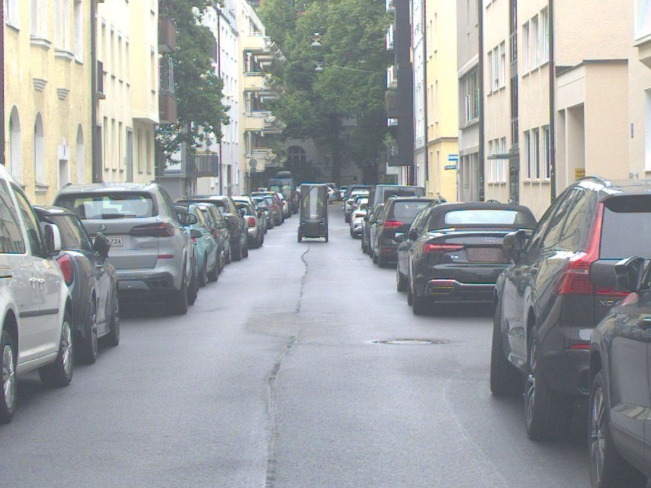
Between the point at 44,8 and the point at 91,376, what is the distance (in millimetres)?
28812

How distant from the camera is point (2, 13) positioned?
1523 inches

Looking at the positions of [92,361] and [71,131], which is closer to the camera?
[92,361]

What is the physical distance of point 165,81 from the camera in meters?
71.5

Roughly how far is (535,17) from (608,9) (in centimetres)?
916

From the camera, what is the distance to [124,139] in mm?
61148

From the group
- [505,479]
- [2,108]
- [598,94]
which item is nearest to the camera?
[505,479]

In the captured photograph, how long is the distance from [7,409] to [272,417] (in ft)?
8.73

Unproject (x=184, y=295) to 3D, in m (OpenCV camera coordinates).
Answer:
(-1.85, 0.66, 27.70)

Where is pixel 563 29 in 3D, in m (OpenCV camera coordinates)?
(5.69, -5.12, 50.61)

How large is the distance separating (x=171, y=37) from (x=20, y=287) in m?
59.9

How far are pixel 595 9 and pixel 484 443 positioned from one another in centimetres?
3523

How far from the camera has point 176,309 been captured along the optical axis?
27.0 metres

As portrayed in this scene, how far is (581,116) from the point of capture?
47.3 metres

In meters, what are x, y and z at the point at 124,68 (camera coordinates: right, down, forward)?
(-5.95, -5.18, 62.72)

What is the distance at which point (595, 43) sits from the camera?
47.3 meters

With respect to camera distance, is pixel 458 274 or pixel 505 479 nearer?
pixel 505 479

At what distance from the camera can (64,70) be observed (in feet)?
154

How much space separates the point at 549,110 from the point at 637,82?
428 inches

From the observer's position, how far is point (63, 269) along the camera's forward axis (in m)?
15.7

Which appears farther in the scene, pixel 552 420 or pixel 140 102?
pixel 140 102

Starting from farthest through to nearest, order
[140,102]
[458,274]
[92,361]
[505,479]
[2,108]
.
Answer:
1. [140,102]
2. [2,108]
3. [458,274]
4. [92,361]
5. [505,479]

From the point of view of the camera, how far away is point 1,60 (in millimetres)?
38756
